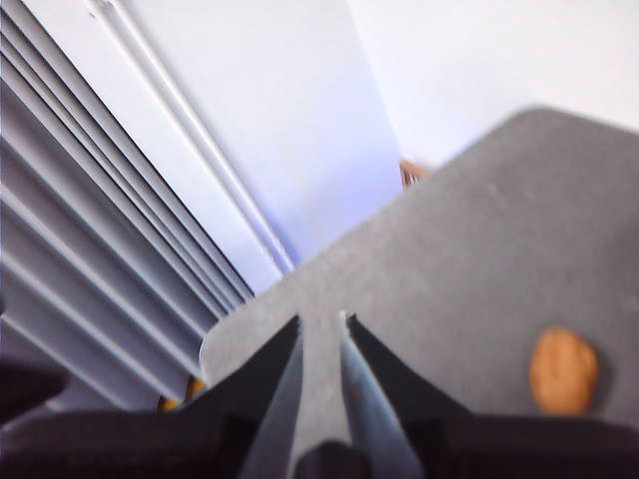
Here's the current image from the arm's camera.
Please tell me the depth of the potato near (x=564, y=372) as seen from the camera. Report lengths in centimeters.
45.7

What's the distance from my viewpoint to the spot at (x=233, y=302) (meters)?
1.585

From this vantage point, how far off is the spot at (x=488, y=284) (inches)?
24.4

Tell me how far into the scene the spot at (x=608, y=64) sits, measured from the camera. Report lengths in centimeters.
67.9

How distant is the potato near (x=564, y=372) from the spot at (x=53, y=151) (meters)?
1.229

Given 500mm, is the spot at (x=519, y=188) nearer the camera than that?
nope

